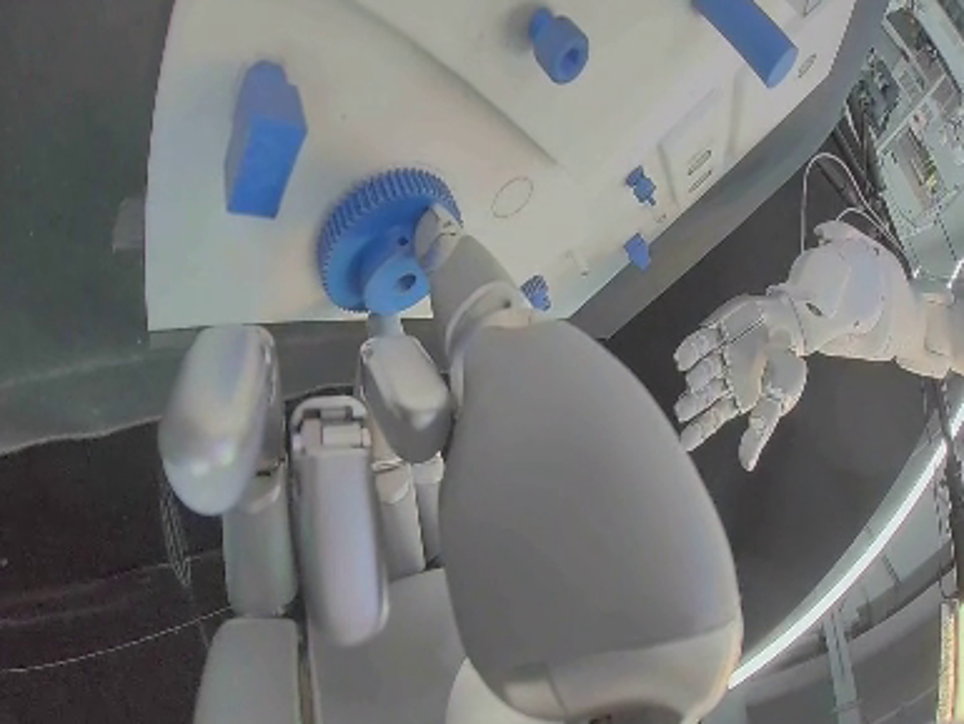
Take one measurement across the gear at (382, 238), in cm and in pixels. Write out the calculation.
Real size ≈ 5.5 cm
Edges: (355, 311), (409, 167)
Apparent size = √((409 - 355)² + (311 - 167)²) = 154 px
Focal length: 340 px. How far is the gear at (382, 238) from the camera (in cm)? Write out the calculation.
Depth = focal length × real size / apparent size = 340 × 5.5 / 154 = 12.1 cm
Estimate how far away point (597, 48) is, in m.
0.089
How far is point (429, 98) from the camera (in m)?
0.092
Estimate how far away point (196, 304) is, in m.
0.104
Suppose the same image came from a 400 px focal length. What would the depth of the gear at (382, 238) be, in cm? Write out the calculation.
Depth = focal length × real size / apparent size = 400 × 5.5 / 154 = 14.3 cm
